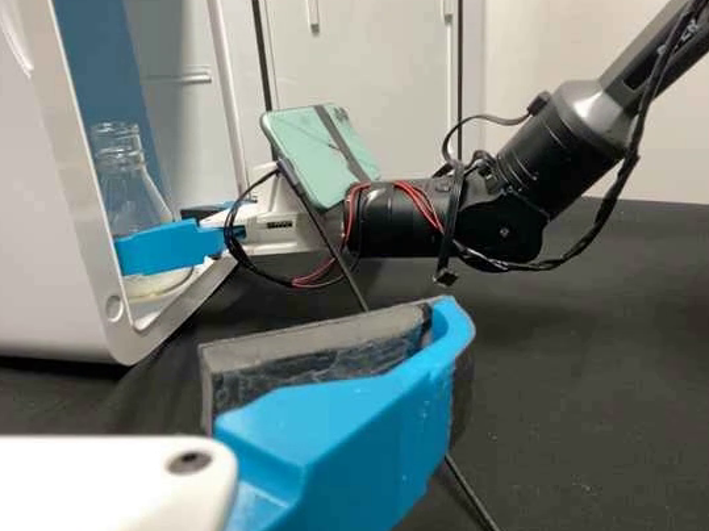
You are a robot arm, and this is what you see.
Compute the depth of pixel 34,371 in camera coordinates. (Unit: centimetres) It's roughly 46.1 centimetres from the lens.
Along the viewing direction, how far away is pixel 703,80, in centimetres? Pixel 703,80 sits about 66.4 centimetres away.
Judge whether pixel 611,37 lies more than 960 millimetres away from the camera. No.
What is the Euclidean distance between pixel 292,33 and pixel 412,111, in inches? About 6.0 inches apart.
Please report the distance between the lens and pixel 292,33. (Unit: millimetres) I'd estimate 594 millimetres.
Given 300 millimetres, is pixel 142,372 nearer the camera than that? No.
